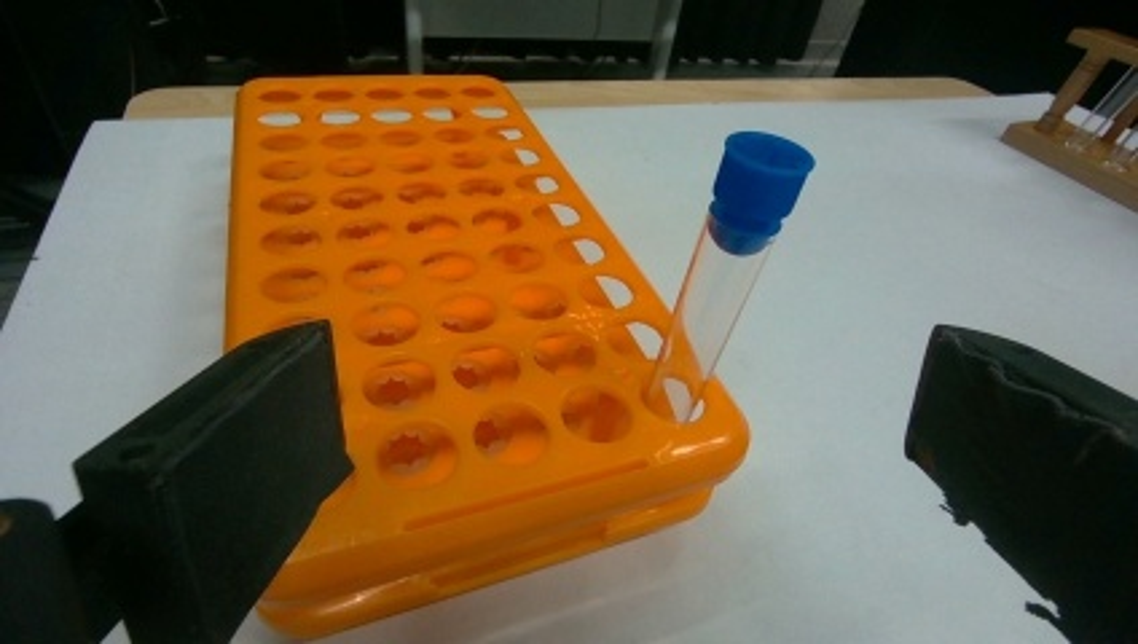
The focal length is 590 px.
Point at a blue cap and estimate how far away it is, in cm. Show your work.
Location: (768, 165)
Edges: (725, 247), (776, 138)
Span in the image = sqrt((776 - 725)^2 + (247 - 138)^2) = 120 px
Physical span: about 2.2 cm
Depth = focal length * physical span / span in the image = 590 * 2.2 / 120 = 10.8 cm
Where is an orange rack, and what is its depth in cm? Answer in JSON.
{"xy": [420, 234], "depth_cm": 20.2}
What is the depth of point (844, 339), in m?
0.260
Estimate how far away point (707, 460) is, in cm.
14.7
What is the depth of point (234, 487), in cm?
6.4
